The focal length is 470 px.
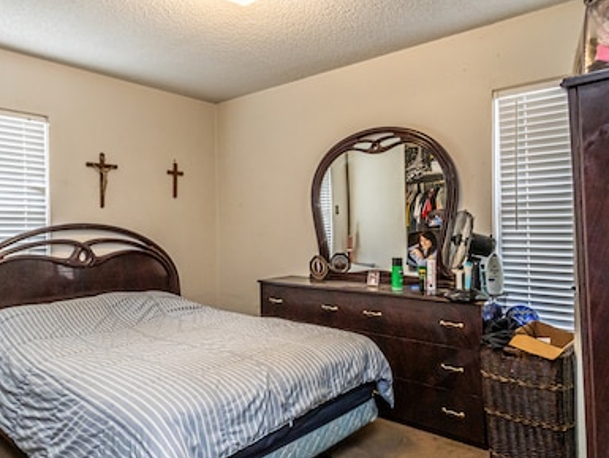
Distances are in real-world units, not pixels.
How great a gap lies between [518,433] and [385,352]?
2.81 feet

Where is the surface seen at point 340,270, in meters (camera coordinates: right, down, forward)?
(0.28, 0.34, 3.91)

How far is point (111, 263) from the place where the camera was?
12.3 ft

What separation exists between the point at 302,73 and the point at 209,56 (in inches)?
35.0

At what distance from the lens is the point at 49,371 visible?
6.94ft

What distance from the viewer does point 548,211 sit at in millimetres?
3098

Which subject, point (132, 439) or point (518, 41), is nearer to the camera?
point (132, 439)

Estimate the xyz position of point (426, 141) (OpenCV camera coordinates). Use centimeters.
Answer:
(84, -62, 350)

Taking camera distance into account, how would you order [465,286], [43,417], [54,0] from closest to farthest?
[43,417] < [54,0] < [465,286]

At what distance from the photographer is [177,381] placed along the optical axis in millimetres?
1968

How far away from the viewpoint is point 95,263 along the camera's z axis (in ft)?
11.8

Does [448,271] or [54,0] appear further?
[448,271]

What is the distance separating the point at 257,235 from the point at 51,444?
9.25ft

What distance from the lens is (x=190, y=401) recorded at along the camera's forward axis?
1814mm

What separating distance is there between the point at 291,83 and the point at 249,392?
9.97ft

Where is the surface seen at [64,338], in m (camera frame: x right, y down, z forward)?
(-1.48, 0.67, 2.71)

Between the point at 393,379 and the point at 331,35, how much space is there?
7.61 feet

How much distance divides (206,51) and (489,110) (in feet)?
6.54

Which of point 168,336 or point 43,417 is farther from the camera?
point 168,336

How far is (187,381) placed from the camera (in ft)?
6.47

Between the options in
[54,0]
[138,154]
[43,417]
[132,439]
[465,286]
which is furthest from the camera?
[138,154]

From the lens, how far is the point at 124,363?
2.21 meters

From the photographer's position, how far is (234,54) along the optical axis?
3.51 meters
